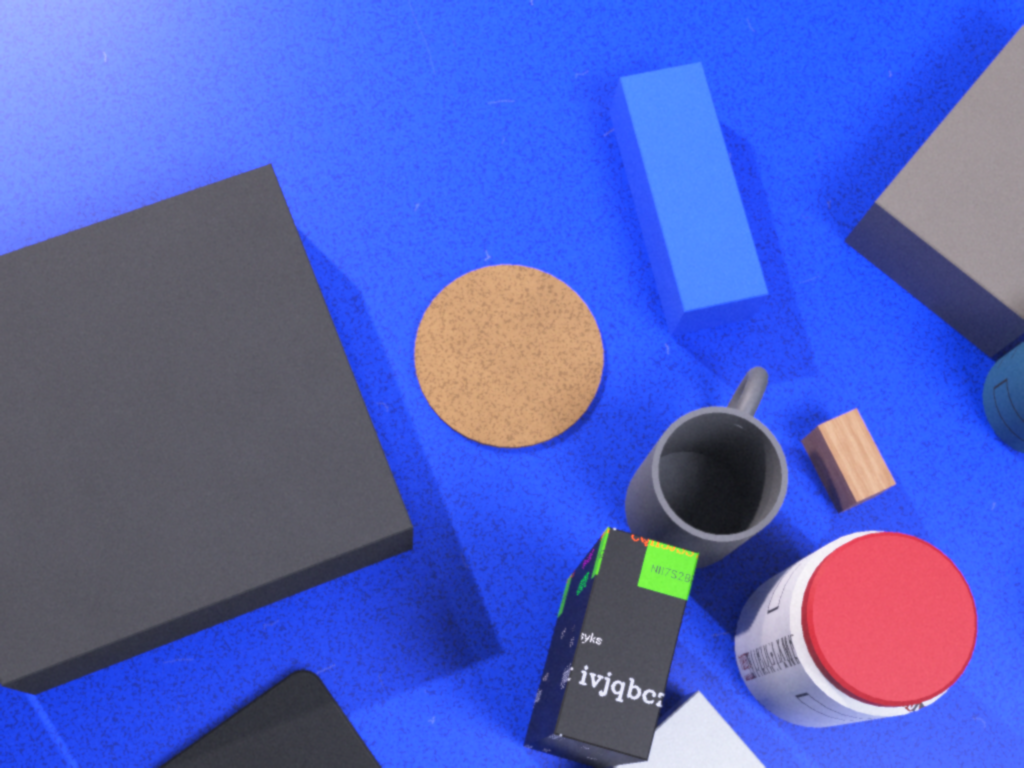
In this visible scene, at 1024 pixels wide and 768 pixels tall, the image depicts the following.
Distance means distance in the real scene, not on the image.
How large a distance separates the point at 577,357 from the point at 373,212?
13.8 cm

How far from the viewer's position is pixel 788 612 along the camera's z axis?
69.9 cm

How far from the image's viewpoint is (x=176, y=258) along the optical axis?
30.61 inches

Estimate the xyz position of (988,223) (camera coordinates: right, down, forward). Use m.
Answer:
(0.249, -0.084, 0.820)

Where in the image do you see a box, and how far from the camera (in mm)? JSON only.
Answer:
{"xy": [612, 651], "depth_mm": 643}

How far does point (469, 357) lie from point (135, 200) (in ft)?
0.664

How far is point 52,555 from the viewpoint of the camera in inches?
29.00

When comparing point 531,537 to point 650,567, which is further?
point 531,537

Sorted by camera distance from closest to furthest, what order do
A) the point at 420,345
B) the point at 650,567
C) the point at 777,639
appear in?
the point at 650,567
the point at 777,639
the point at 420,345

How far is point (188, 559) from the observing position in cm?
74.0

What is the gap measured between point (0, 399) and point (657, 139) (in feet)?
1.185

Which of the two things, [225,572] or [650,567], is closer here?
[650,567]

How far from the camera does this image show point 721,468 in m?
0.836

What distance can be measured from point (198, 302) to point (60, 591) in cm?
15.3

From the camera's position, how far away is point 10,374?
75.7 centimetres

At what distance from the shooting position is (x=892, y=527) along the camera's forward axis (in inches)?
33.00

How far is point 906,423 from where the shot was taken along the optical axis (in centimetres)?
85.4

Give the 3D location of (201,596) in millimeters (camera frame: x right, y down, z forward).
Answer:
(-146, 100, 736)
